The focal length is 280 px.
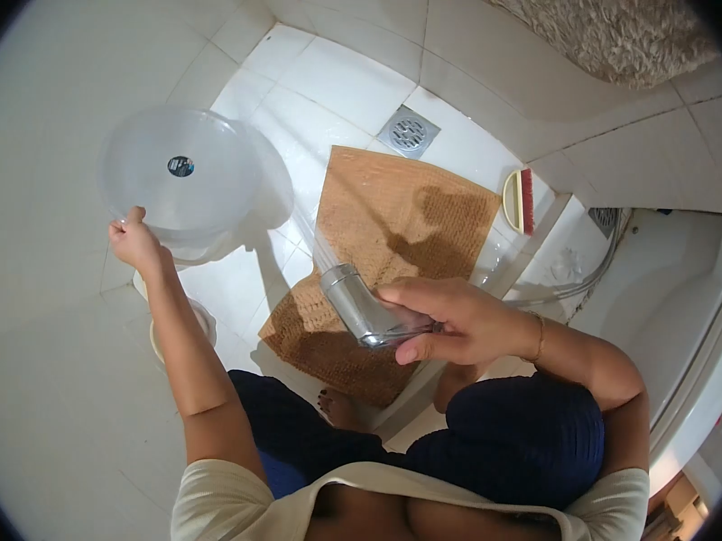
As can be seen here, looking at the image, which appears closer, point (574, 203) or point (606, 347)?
point (606, 347)

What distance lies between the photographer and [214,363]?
1.010ft

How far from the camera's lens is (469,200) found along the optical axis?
0.536m

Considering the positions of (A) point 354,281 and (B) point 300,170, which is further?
(B) point 300,170

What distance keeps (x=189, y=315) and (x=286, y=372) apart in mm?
408

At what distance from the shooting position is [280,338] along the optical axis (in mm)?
640

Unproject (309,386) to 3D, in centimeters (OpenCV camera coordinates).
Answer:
(-12.9, 29.4, 65.4)

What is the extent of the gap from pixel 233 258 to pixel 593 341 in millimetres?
704

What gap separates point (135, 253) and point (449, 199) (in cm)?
55.5

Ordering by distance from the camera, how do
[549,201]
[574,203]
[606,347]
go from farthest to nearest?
[549,201] → [574,203] → [606,347]

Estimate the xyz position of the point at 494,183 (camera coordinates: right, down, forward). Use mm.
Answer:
(289, -188, 531)

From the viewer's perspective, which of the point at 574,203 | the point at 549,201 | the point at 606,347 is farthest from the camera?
the point at 549,201

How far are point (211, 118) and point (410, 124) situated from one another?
0.419m

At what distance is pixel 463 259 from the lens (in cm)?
55.3

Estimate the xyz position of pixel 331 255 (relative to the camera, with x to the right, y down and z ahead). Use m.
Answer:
(-0.061, -0.031, 0.573)

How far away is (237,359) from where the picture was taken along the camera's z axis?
67.6cm

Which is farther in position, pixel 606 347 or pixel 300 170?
pixel 300 170

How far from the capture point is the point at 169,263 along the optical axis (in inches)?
11.74

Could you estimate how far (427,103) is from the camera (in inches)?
20.57

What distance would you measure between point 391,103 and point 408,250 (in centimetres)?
33.1

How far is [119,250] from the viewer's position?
26.3cm

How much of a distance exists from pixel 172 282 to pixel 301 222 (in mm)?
351

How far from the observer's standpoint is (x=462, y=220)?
21.48 inches
